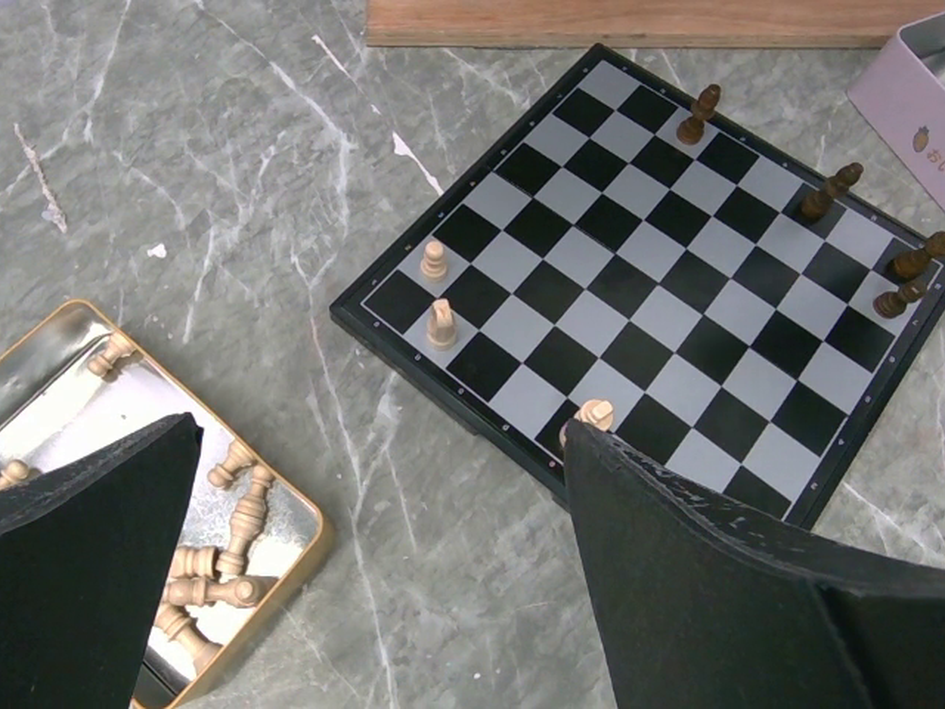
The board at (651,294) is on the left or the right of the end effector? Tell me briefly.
Easy: right.
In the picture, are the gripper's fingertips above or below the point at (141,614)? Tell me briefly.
In the picture, the gripper's fingertips are above the point at (141,614).
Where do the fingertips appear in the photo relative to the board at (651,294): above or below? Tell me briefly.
In the photo, the fingertips are below the board at (651,294).
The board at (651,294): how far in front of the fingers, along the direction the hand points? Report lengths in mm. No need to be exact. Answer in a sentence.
The board at (651,294) is 192 mm ahead.
